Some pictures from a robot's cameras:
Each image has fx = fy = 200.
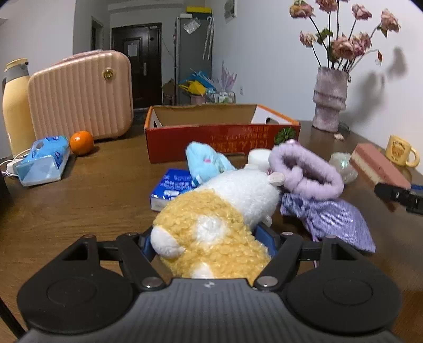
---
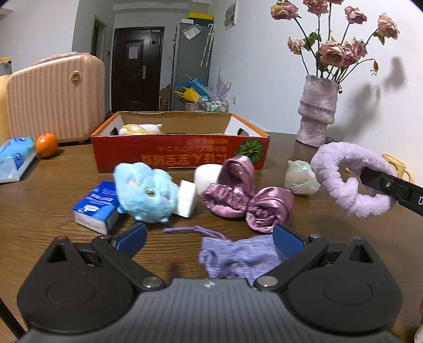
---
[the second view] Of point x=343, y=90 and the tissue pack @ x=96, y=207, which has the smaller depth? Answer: the tissue pack @ x=96, y=207
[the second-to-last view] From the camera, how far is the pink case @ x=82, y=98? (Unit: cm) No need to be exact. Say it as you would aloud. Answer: forty centimetres
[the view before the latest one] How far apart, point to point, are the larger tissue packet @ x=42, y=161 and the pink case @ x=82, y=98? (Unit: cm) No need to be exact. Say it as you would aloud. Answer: twenty-one centimetres
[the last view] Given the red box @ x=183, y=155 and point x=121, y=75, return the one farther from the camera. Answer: point x=121, y=75
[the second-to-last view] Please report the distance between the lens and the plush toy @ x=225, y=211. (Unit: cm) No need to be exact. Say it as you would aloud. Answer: twelve centimetres
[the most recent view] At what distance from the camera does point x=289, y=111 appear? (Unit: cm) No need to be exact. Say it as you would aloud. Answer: one hundred nine centimetres
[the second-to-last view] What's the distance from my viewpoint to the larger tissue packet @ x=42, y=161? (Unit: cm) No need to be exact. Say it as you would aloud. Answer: twenty-seven centimetres
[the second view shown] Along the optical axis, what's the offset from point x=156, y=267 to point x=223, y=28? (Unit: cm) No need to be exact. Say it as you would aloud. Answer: one hundred eighty-seven centimetres
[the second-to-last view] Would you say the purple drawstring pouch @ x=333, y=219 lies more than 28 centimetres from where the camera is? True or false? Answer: false
